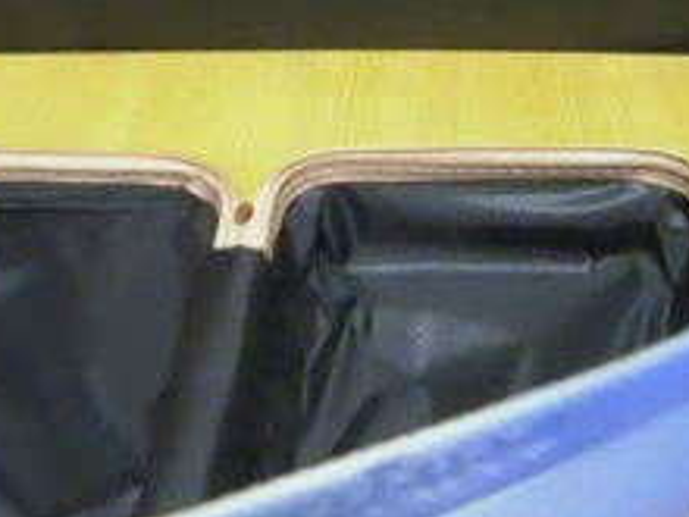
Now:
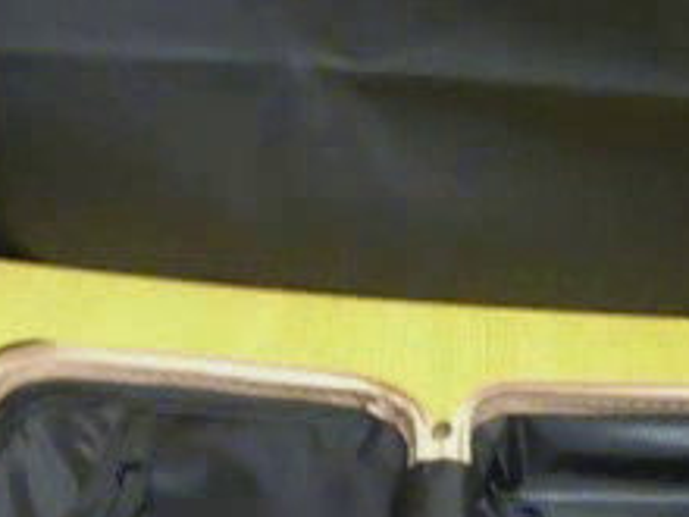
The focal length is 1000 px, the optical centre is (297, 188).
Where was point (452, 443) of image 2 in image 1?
[253, 227]
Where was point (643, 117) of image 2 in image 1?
out of view
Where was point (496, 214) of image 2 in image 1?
out of view
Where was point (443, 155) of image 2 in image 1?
out of view
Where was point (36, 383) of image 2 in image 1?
out of view
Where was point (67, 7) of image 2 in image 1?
out of view
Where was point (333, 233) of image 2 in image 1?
out of view
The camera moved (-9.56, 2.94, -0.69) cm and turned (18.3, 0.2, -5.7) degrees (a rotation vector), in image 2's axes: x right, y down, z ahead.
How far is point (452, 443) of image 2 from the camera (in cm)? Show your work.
Same point in image 1: (253, 227)
Lens distortion: too large to triangulate
Depth ~ 43.1 cm
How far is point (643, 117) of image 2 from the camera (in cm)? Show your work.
Same point in image 1: out of view, so can't triangulate
Depth ~ 61.5 cm
